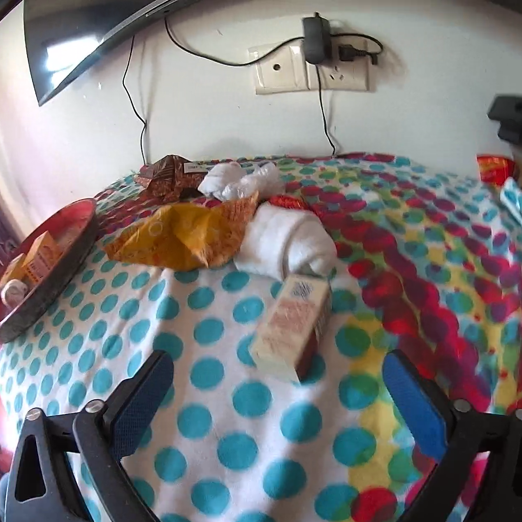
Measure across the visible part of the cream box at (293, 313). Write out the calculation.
Physical span ~ 6.6 cm
Opposite edges: (274, 377), (306, 275)
Span in the image = sqrt((306 - 274)**2 + (377 - 275)**2) = 107 px
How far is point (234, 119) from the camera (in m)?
0.36
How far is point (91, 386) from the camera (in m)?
0.15
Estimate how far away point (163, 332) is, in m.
0.18
